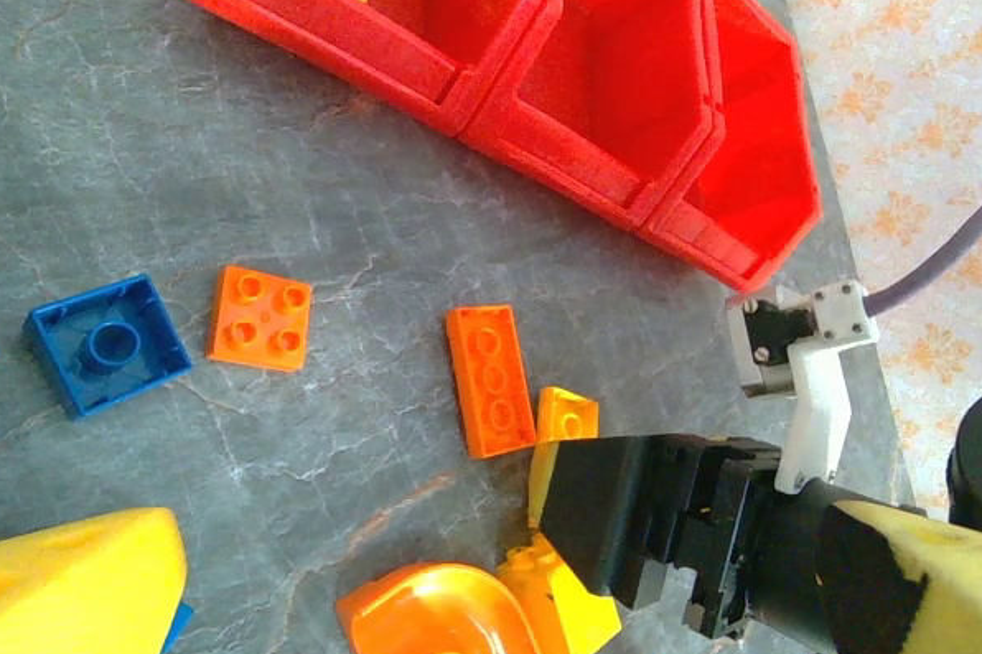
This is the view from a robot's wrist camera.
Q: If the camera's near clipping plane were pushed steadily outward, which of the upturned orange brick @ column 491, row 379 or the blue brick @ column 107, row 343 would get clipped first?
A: the blue brick
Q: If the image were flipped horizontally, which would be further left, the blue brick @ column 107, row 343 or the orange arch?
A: the orange arch
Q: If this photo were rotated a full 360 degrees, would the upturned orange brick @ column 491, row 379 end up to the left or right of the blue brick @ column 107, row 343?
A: right
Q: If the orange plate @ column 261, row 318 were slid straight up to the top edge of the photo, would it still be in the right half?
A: no
